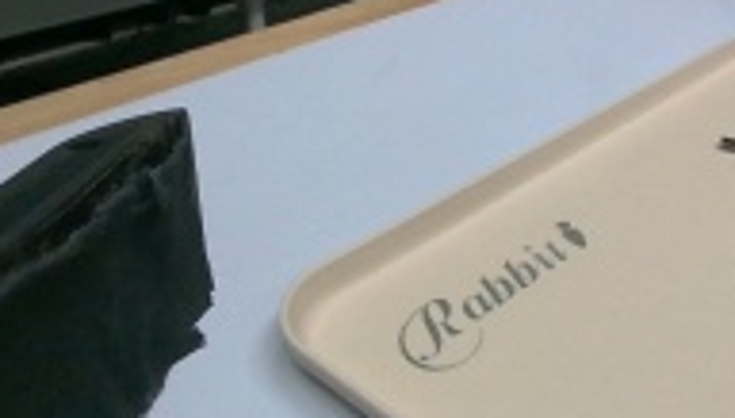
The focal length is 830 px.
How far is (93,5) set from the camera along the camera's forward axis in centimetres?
184.6

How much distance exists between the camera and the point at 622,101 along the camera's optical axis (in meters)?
0.42

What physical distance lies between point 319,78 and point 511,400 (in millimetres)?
289

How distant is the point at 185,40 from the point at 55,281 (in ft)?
7.59

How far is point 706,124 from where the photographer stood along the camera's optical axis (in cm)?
41.5

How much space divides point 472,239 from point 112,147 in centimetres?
26.8

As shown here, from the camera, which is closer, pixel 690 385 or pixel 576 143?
pixel 690 385

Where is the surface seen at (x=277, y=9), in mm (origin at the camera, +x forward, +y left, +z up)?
(2548, 264, 601)

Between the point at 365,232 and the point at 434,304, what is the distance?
0.06m

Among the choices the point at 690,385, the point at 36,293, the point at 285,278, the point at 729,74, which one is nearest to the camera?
the point at 36,293

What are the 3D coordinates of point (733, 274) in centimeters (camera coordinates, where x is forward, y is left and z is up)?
(30.8, -14.1, -2.6)

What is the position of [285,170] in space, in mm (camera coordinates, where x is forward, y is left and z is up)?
(419, 38, 19)

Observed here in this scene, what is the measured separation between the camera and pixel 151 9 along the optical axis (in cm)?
236.5

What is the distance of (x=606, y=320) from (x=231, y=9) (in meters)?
2.33

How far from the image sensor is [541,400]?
268 mm

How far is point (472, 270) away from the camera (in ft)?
1.08

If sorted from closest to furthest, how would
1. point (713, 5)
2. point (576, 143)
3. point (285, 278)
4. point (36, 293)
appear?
point (36, 293)
point (285, 278)
point (576, 143)
point (713, 5)

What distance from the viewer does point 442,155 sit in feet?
1.37

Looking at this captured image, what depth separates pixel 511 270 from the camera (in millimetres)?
327

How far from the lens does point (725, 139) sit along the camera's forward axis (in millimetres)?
397

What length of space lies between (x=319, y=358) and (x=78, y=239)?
0.700ft

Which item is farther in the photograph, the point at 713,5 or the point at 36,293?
the point at 713,5

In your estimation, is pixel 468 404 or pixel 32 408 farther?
pixel 468 404
